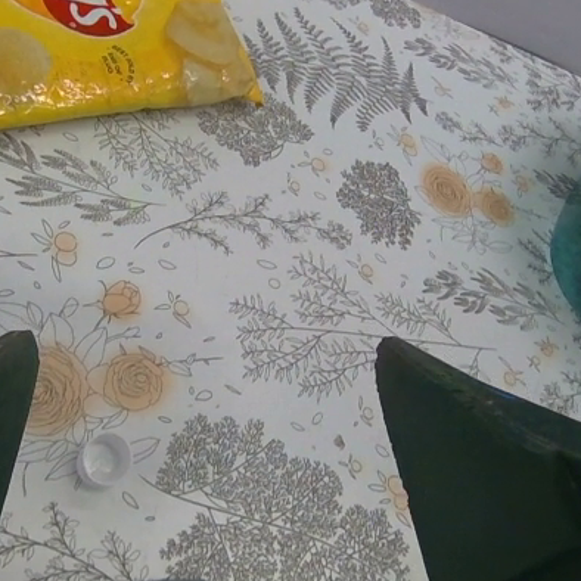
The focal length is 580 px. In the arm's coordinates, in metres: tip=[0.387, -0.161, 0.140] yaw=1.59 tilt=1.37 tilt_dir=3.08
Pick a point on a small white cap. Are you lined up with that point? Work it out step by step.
Small white cap: pixel (105, 459)
Going straight down, the gripper lands at: (106, 435)
Error right in the picture ≈ 0.002 m
Error up in the picture ≈ -0.009 m
Picture right, in the arm's axes = (cos(yaw), sin(yaw)) = (cos(1.59), sin(1.59)) = (-0.019, 1.000)
Picture up, in the arm's axes = (-sin(yaw), cos(yaw)) = (-1.000, -0.019)
Move = error right × picture right + error up × picture up = 0.002 × (-0.019, 1.000) + (-0.009) × (-1.000, -0.019) = (0.009, 0.002) m
New position = tip + move = (0.387, -0.161) + (0.009, 0.002) = (0.396, -0.159) m
Distance to move = √(0.009² + 0.002²) = 0.009 m
Lined up (within 0.02 m)? 0.009 < 0.02, so yes
